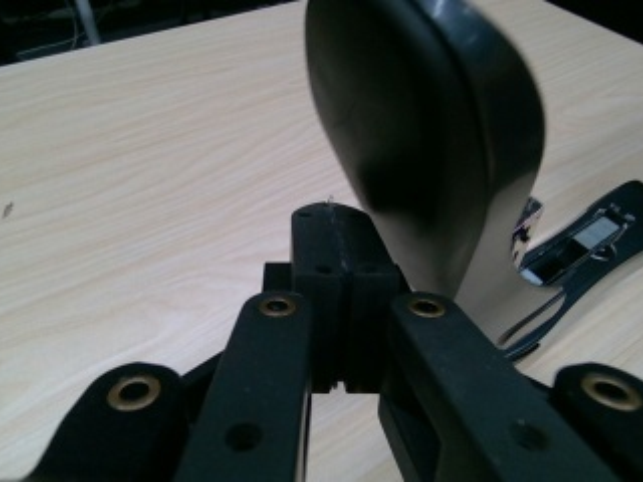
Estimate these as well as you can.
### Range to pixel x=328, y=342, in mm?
Approx. 87 millimeters

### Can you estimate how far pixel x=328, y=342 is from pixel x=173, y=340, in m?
Approx. 0.191 meters

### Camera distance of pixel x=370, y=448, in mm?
Approx. 224 millimeters

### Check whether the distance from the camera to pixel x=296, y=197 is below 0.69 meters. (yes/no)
Yes

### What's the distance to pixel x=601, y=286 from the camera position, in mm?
Approx. 303 millimeters

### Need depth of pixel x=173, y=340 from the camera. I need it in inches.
Approx. 9.9 inches

